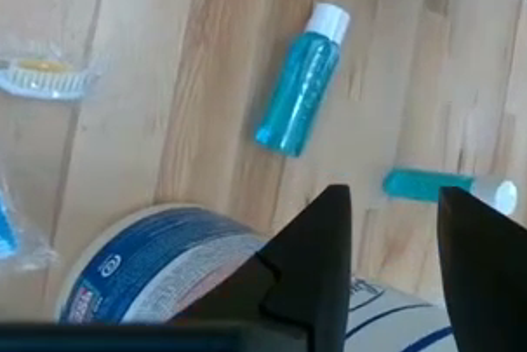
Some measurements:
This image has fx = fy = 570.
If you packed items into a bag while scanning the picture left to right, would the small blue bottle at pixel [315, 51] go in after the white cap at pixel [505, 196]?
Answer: no
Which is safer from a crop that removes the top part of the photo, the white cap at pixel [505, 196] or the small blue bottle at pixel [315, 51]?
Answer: the white cap
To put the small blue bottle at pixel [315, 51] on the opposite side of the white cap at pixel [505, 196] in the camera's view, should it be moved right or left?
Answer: right
